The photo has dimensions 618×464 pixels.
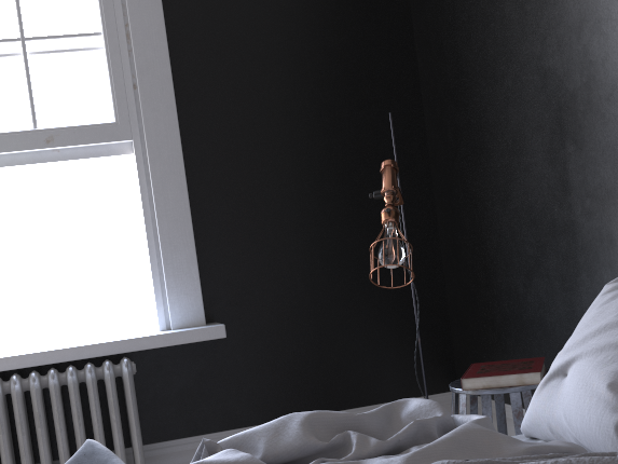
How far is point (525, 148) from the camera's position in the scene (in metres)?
4.29

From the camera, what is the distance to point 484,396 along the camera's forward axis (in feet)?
10.7

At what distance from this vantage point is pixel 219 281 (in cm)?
510

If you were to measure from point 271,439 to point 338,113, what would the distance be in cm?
319

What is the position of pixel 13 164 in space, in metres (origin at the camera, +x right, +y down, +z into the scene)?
(-1.48, -0.34, 4.83)

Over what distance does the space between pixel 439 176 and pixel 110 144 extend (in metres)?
1.78

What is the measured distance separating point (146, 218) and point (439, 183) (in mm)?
1621

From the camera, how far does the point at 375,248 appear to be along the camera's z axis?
532 cm

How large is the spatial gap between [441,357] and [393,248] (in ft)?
5.92

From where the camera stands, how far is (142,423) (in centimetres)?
497

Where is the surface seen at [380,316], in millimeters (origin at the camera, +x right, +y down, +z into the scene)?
(397, 473, 5308)

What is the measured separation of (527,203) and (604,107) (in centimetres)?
78

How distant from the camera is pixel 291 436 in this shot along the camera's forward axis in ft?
7.65

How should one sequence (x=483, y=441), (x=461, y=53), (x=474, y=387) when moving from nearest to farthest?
1. (x=483, y=441)
2. (x=474, y=387)
3. (x=461, y=53)

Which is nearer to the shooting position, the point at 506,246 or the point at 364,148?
the point at 506,246

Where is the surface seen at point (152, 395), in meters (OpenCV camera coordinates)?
(-0.82, 0.86, 4.99)

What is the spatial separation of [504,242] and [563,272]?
56 centimetres

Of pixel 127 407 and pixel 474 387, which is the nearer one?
pixel 474 387

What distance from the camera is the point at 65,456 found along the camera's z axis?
450cm

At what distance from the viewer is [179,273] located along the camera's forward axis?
4.92 meters

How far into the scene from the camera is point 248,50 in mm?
5209

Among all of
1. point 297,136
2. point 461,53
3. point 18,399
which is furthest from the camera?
point 297,136
